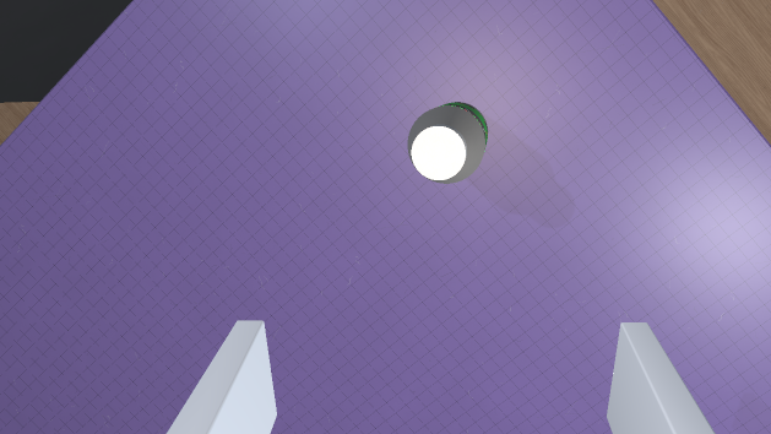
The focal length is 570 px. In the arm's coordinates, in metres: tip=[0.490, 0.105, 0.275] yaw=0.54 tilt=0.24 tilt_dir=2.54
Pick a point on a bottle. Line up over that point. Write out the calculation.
Bottle: at (446, 145)
Spot straight below the gripper: (486, 156)
Gap right in the image ≈ -0.018 m
Gap up in the image ≈ 0.024 m
Image right, in the arm's axes = (cos(yaw), sin(yaw)) = (cos(0.54), sin(0.54)) = (0.858, 0.514)
Image up, in the arm's axes = (-sin(yaw), cos(yaw)) = (-0.514, 0.858)
Move = gap right × image right + gap up × image up = -0.018 × (0.858, 0.514) + 0.024 × (-0.514, 0.858) = (-0.028, 0.011) m
Target = tip + move = (0.490, 0.105) + (-0.028, 0.011) = (0.462, 0.116) m
Distance to move = √((-0.028)² + 0.011²) = 0.030 m
Already lined up (within 0.02 m)? 0.030 ≥ 0.02, so no
